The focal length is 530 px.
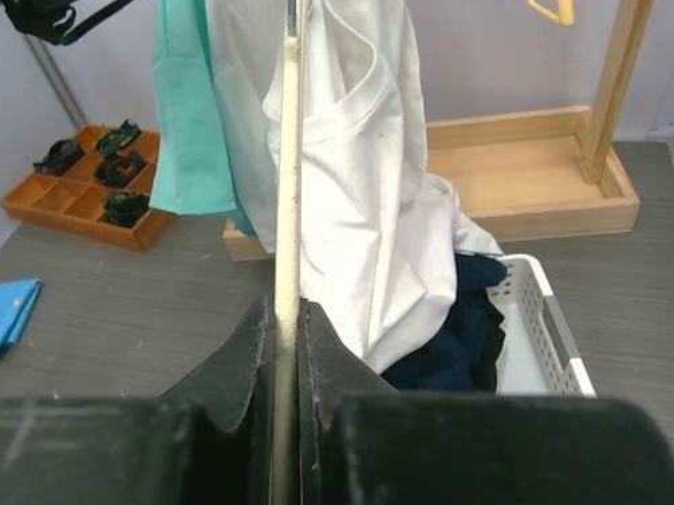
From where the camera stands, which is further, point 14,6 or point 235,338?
point 14,6

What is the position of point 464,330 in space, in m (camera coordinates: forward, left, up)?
(0.537, -0.126, -0.077)

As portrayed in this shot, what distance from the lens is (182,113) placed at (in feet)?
1.468

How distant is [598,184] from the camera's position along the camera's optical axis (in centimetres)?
79.8

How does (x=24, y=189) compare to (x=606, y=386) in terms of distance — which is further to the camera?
(x=24, y=189)

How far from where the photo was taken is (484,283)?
1.908 feet

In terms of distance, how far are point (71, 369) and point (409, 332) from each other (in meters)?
0.515

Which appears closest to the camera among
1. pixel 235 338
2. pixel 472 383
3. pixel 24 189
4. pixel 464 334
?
pixel 235 338

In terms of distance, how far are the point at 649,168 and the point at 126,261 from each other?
32.64 inches

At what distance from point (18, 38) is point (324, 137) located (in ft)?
3.049

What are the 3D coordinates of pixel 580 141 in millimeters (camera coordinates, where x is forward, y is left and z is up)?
(873, -391, 179)

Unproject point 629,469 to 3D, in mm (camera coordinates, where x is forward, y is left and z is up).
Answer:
(32, -17, -13)

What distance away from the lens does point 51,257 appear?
0.887 metres

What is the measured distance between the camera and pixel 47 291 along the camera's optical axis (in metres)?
0.828

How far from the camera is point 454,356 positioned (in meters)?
0.488

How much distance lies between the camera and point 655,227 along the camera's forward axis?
74.3 centimetres

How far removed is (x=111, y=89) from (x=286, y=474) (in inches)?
45.32

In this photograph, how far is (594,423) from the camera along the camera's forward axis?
34 millimetres

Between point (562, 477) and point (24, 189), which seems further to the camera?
point (24, 189)

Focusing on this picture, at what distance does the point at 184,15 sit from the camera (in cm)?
43.5

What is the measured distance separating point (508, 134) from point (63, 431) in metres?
0.935

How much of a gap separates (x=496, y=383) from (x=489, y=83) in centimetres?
53.2

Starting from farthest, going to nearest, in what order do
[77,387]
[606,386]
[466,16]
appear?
[466,16] → [77,387] → [606,386]
